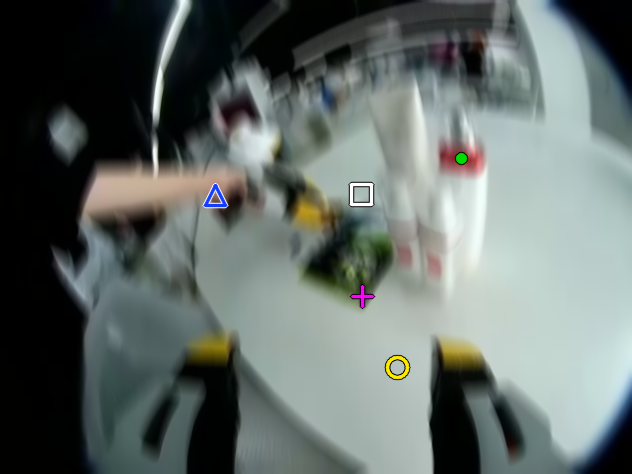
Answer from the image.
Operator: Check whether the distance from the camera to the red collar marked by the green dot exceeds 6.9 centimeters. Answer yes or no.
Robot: Yes.
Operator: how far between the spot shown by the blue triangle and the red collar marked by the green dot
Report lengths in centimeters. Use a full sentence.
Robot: The real-world distance between the spot shown by the blue triangle and the red collar marked by the green dot is approximately 34.1 centimeters.
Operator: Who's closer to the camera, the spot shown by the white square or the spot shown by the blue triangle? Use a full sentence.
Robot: Weighing the spot shown by the white square against the spot shown by the blue triangle for camera distance, the nearer is the spot shown by the blue triangle.
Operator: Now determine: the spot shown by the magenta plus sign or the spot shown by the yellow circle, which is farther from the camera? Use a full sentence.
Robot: As for the spot shown by the magenta plus sign and the spot shown by the yellow circle, the farther away is the spot shown by the magenta plus sign.
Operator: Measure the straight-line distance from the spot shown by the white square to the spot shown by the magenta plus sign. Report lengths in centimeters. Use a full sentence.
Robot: distance from the spot shown by the white square to the spot shown by the magenta plus sign is roughly 22.2 centimeters
